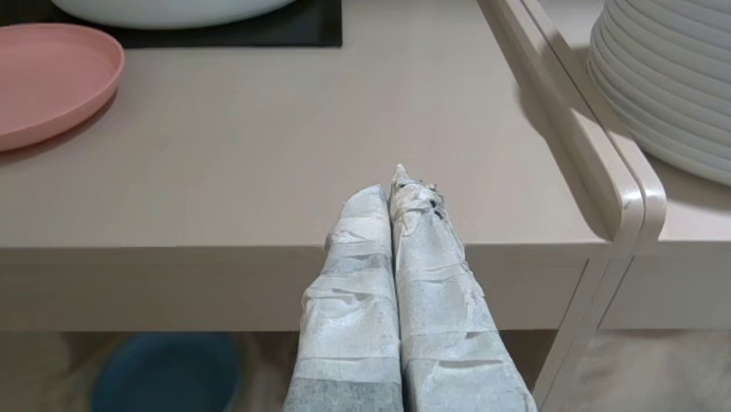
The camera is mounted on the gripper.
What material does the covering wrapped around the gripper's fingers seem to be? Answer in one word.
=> Tape
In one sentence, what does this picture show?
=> A gripper with tape-wrapped fingers reaches toward a beige surface with a pink plate and white dishes around it.
How far does the blue plate at (165,393) lie from the point of view of this shot? Roughly is fine. Reply in plain English.
=> The depth is 672 mm.
Find which of the point at (181,165) and the point at (454,60) lies farther from the camera. Reply in plain English.
=> The farther one is the point at (454,60).
Does the point at (633,225) appear closer to the camera than the point at (242,119) in this picture?
=> yes
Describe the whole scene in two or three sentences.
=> Two gripper fingers wrapped in worn, whitish tape point toward a beige shelf or tabletop. A pink plate and part of a white rounded dish on a dark surface are at the upper left, while a stack of white dishes stands on the right beyond a raised divider. Below the surface, a round blue item is visible at the lower left.
